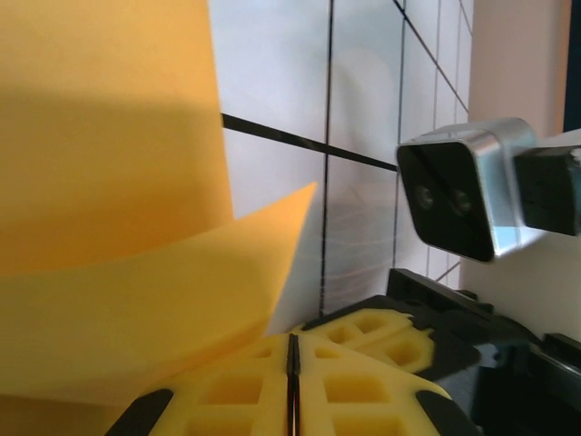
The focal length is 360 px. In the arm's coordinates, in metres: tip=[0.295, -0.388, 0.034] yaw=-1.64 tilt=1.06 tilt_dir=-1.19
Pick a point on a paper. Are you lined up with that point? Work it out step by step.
Paper: pixel (117, 182)
Where the gripper would land if lowered vertically: (223, 331)
Offset right in the picture ≈ -0.032 m
Offset up in the picture ≈ 0.043 m
Picture right, in the arm's axes = (cos(yaw), sin(yaw)) = (cos(-1.64), sin(-1.64)) = (-0.069, -0.998)
Picture up, in the arm's axes = (-sin(yaw), cos(yaw)) = (0.998, -0.069)
Move = offset right × picture right + offset up × picture up = -0.032 × (-0.069, -0.998) + 0.043 × (0.998, -0.069) = (0.045, 0.029) m
Goal = tip + move = (0.295, -0.388) + (0.045, 0.029) = (0.340, -0.359) m
Length of the move = √(0.045² + 0.029²) = 0.054 m
Lined up (within 0.02 m)? 0.054 ≥ 0.02, so no
